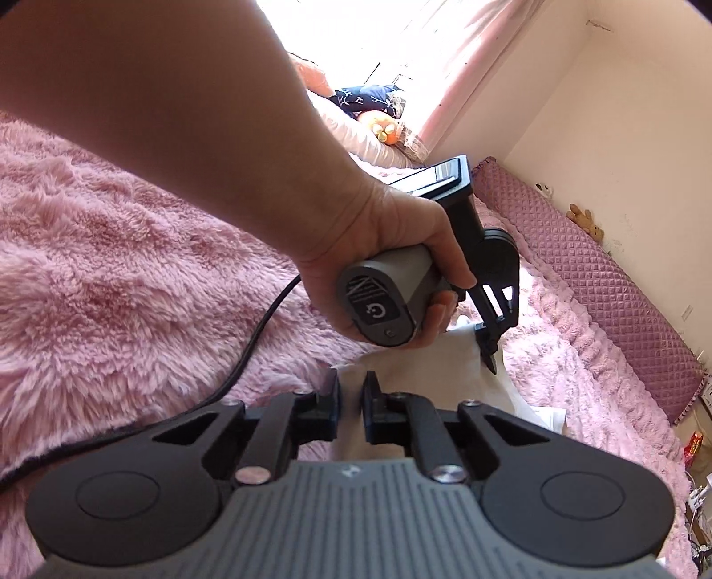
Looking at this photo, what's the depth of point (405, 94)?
That's 1.432 m.
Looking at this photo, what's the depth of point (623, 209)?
That's 1.565 m.
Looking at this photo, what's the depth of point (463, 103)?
That's 1.350 m.
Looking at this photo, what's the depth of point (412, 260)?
That's 0.168 m.
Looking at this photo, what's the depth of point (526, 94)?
That's 1.657 m.
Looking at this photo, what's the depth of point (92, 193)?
That's 0.174 m.
